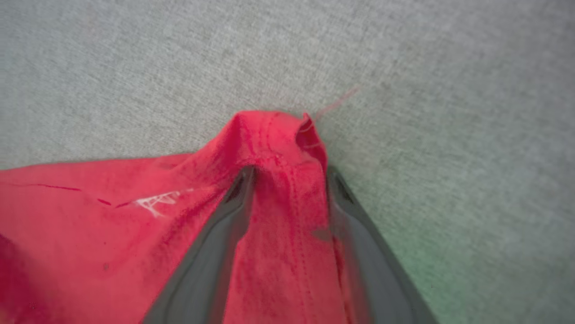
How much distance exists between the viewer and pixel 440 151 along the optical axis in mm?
76

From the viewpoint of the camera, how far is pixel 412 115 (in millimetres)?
77

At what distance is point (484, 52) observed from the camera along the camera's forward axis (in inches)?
2.73

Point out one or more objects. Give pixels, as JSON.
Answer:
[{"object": "loose thread", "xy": [337, 102]}]

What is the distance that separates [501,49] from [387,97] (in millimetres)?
38

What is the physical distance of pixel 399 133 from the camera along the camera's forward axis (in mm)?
79

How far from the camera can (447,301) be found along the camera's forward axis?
0.080m

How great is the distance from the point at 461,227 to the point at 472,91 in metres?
0.047

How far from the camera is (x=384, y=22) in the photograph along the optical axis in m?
0.076

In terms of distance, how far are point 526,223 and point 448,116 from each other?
45 millimetres

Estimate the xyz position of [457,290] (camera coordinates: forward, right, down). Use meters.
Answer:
(0.078, 0.064, 0.049)

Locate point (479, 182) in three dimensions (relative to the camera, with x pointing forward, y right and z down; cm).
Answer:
(7.4, 6.7, 0.8)

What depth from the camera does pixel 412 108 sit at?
0.253 feet

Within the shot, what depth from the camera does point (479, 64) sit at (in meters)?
0.070

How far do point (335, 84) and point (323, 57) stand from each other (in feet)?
0.038
